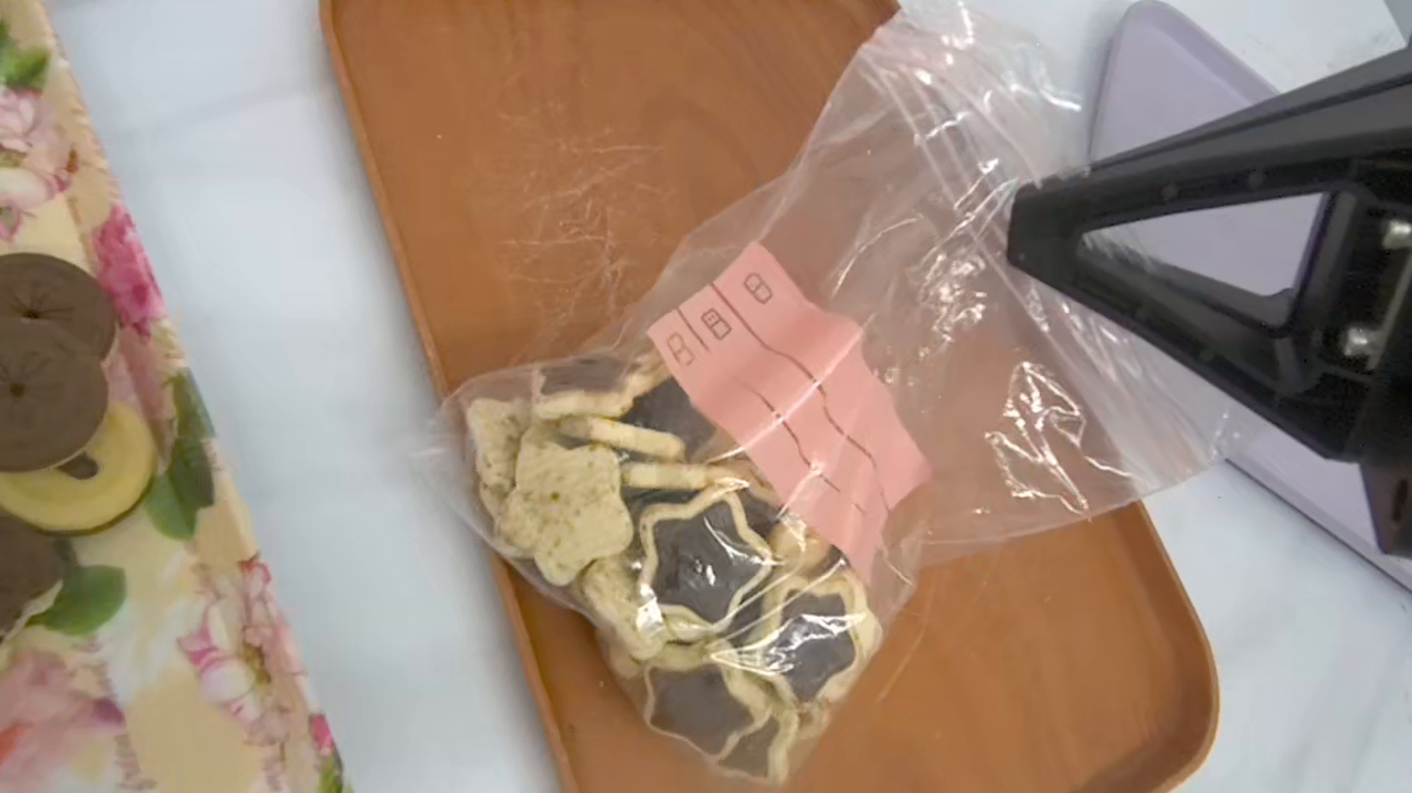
**Quick question, how long is the pink label strip (millimeters)?**
64mm

**Tell me: the smooth lilac tray at x=1181, y=79 or the brown tray at x=584, y=84, which is nearer the camera?**
The brown tray

**What distance separates the pink label strip from the camera (millimeters)?**
194mm

